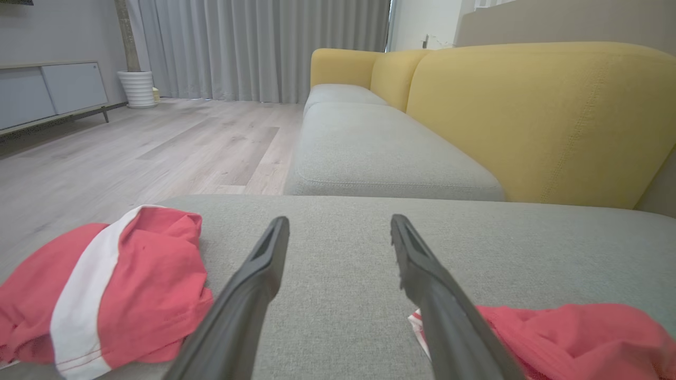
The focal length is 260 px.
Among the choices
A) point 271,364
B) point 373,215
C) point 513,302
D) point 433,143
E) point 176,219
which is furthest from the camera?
point 433,143

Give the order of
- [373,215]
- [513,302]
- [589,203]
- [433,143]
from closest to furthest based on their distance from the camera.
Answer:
1. [513,302]
2. [373,215]
3. [589,203]
4. [433,143]

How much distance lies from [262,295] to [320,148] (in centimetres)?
68.8

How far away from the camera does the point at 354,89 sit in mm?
2207

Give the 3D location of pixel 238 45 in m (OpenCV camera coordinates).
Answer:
(-1.260, -1.987, 3.214)

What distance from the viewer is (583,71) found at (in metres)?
0.524

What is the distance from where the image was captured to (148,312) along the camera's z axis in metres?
0.193

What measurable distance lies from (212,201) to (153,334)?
0.855 feet

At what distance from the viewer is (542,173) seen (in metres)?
0.611

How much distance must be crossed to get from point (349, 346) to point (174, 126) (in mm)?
2558

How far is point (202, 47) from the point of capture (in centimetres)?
320.0

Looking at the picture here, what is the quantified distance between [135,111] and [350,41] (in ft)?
8.646

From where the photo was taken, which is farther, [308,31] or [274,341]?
[308,31]

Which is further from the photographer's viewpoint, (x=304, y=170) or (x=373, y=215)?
(x=304, y=170)

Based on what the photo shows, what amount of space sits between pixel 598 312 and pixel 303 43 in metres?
3.802

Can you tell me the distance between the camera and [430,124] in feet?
3.990

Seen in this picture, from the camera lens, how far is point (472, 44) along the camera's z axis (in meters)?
1.423

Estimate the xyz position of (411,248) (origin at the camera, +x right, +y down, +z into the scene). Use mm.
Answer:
(24, 15, 86)

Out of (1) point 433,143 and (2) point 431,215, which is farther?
(1) point 433,143

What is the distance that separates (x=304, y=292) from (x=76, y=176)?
1667 mm

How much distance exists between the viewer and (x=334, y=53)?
8.587 feet

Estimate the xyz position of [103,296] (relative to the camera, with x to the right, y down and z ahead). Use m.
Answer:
(-0.180, 0.073, 0.191)

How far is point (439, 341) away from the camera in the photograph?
6.4 centimetres
